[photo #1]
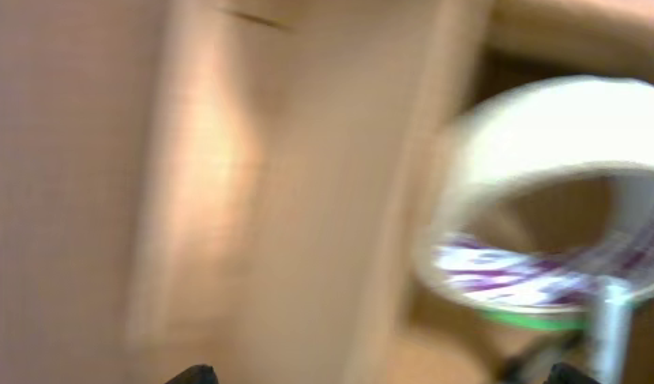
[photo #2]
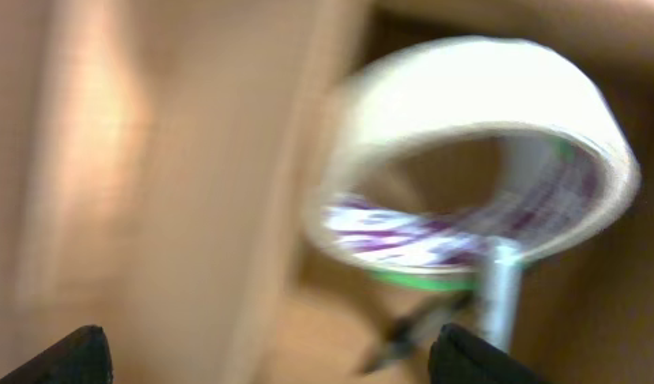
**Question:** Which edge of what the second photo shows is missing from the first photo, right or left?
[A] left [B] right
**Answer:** B

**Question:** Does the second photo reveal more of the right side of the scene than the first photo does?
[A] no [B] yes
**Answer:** B

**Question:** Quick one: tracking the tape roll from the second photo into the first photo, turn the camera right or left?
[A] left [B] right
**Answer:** B

